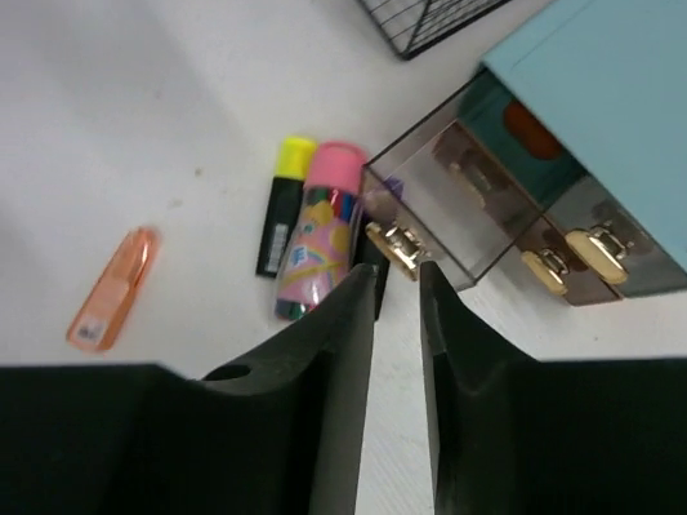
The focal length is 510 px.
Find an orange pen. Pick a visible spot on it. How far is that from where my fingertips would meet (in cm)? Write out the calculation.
Where the fingertips would meet: pixel (397, 275), depth: about 14.9 cm
Orange pen: pixel (96, 327), depth: about 32.6 cm
Ahead = object depth - fingertip depth = 32.6 - 14.9 = 17.7 cm
Right of the fingertips: about -20.1 cm
Down from the fingertips: about 5.7 cm
Distance = sqrt(ahead^2 + right^2 + down^2) = sqrt(17.7^2 + (-20.1)^2 + 5.7^2) = 27.4 cm
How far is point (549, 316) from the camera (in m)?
0.387
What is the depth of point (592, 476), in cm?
2.9
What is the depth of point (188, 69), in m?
0.393
